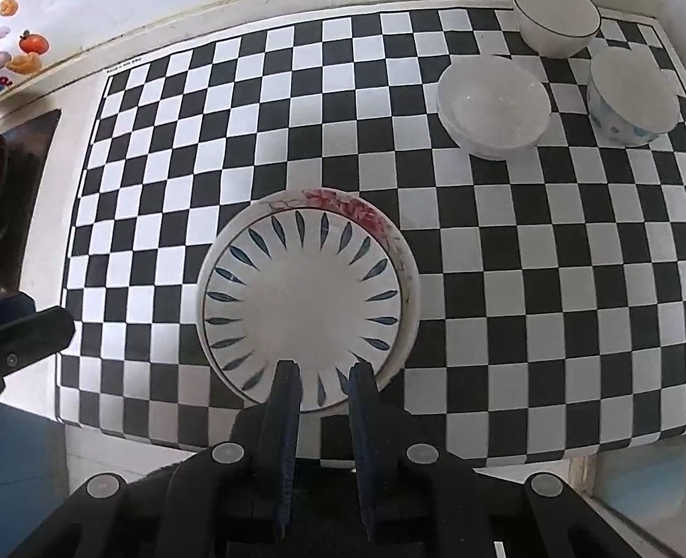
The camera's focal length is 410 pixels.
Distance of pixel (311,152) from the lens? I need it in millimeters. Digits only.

418

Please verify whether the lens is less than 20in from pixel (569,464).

no

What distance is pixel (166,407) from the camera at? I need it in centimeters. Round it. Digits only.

39

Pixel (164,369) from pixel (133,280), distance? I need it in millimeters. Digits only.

110

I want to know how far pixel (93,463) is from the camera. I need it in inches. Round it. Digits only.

47

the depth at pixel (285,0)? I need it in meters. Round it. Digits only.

0.45

